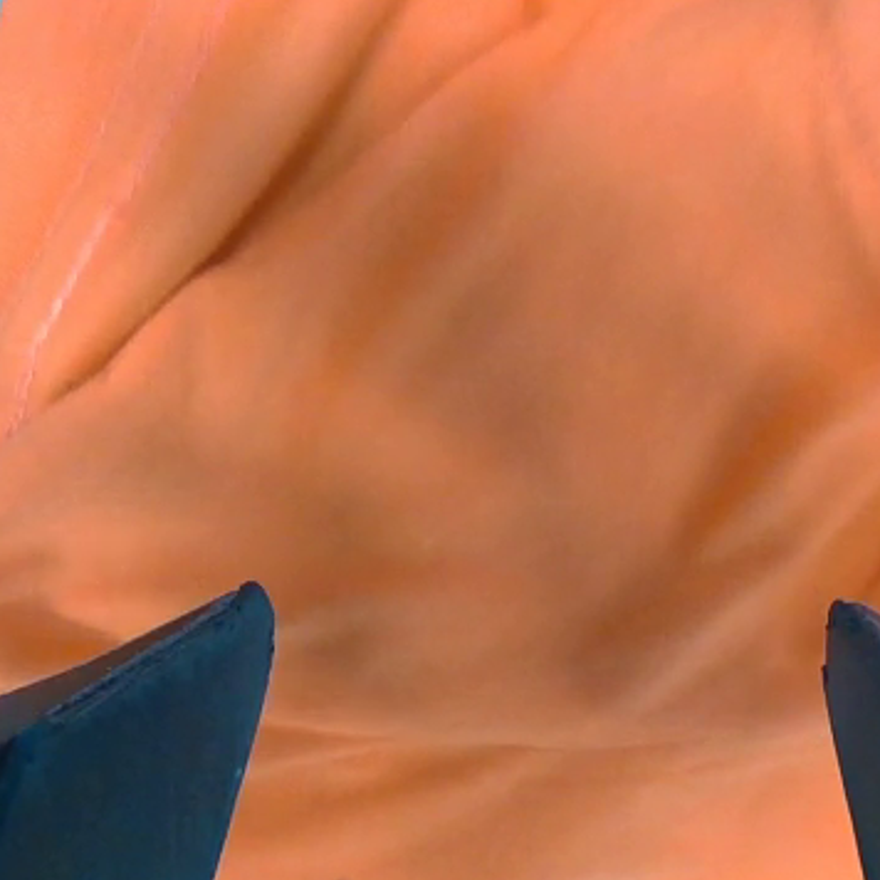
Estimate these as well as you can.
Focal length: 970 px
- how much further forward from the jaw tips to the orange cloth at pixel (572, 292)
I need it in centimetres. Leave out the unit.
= 5.7
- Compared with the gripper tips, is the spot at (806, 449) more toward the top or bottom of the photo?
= top
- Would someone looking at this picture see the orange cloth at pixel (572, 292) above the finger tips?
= yes
